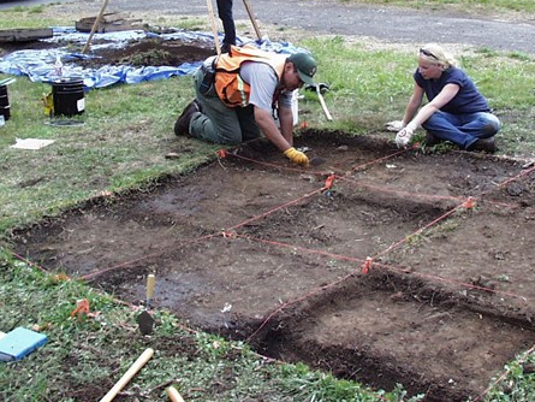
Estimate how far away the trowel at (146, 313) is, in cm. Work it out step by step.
Edge pixels: (148, 273), (146, 335)
Physical size ~ 29.1 cm
Size in pixels = sqrt((148 - 146)**2 + (335 - 273)**2) = 62 px
Focal length ~ 780 px
Depth = focal length * physical size / size in pixels = 780 * 29.1 / 62 = 366.1 cm
